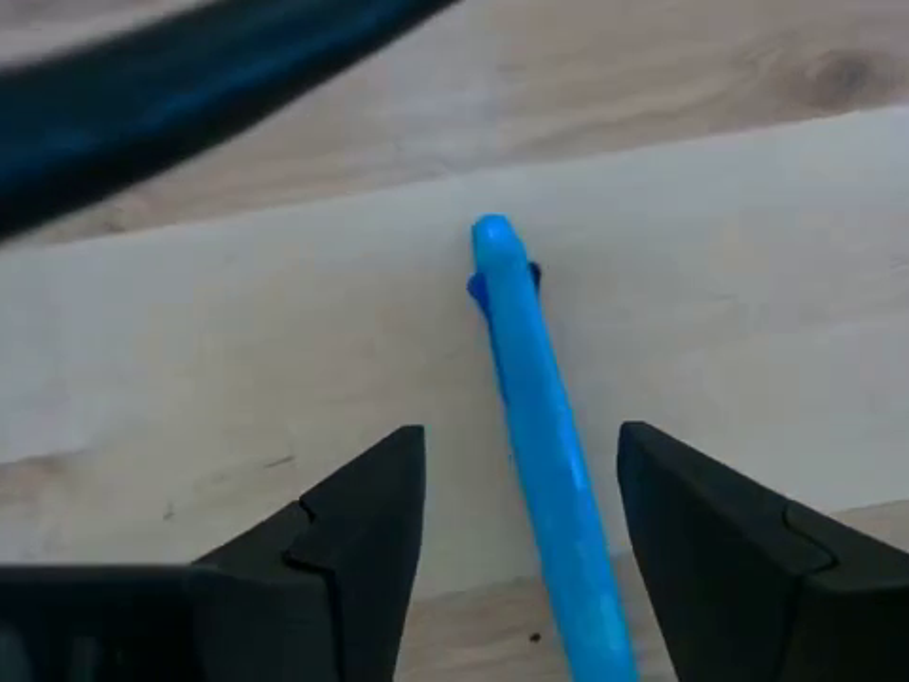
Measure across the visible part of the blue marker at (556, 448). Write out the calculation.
Physical size ~ 1.3 cm
Edges: (516, 459), (580, 443)
Size in pixels = sqrt((580 - 516)**2 + (459 - 443)**2) = 66 px
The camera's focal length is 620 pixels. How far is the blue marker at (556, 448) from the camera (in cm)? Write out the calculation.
Distance = focal length * physical size / size in pixels = 620 * 1.3 / 66 = 12.2 cm
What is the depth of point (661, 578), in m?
0.088
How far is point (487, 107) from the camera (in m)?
0.129
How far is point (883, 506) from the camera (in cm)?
14.0
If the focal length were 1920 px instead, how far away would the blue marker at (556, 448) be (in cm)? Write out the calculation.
Distance = focal length * physical size / size in pixels = 1920 * 1.3 / 66 = 37.8 cm
